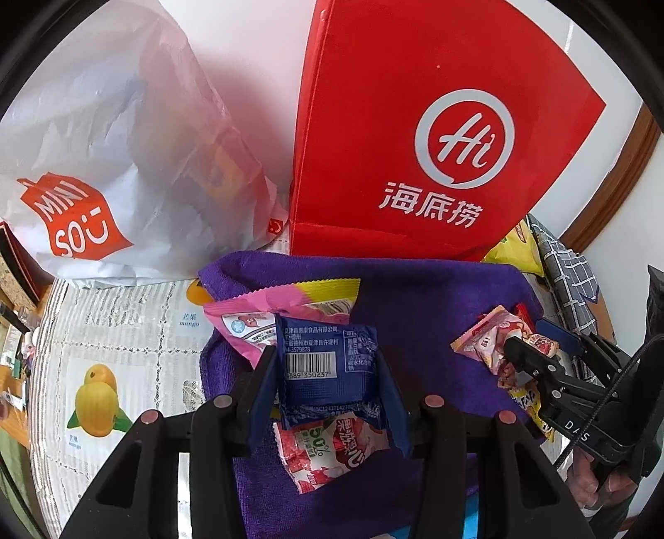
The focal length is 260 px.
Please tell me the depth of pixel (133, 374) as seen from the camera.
15.4 centimetres.
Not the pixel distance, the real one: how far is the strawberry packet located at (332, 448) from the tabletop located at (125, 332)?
19.2 centimetres.
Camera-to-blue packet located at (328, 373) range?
10.4 centimetres.
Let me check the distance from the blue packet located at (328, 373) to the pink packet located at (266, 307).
5.9 centimetres.
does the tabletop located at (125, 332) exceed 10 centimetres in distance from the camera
Yep.
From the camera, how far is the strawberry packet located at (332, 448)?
12.7 centimetres.
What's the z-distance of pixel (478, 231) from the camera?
21.2 centimetres.
